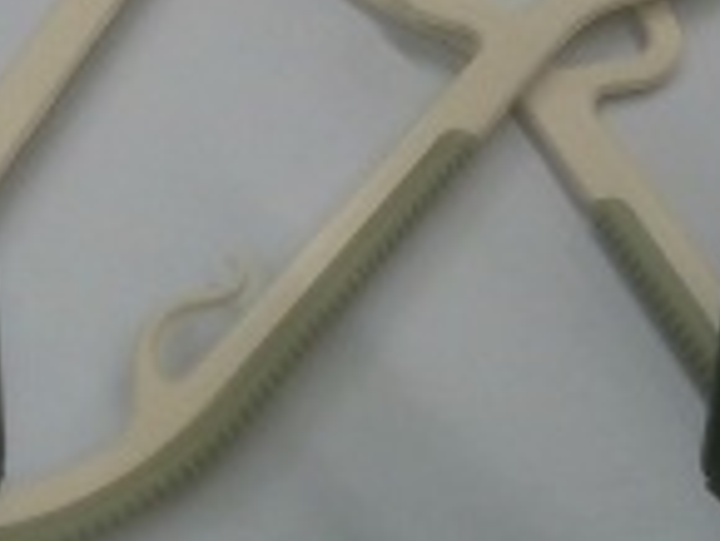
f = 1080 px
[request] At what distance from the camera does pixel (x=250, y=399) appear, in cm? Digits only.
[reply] 17
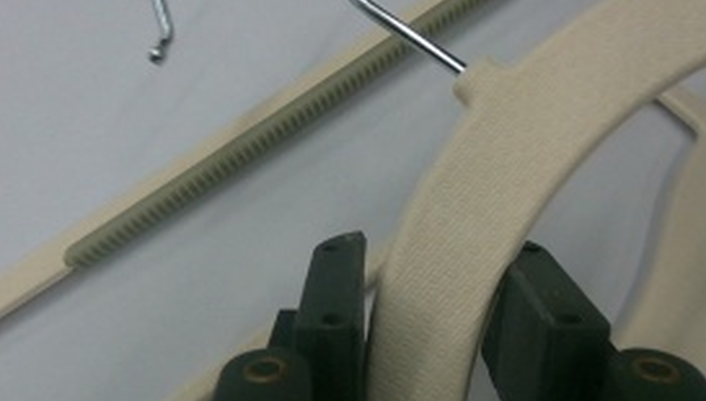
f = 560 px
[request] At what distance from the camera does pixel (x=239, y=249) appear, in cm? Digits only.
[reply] 15
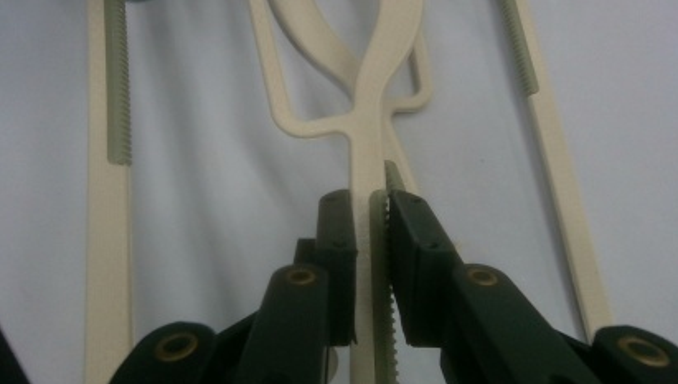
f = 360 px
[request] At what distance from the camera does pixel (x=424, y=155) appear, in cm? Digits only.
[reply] 16
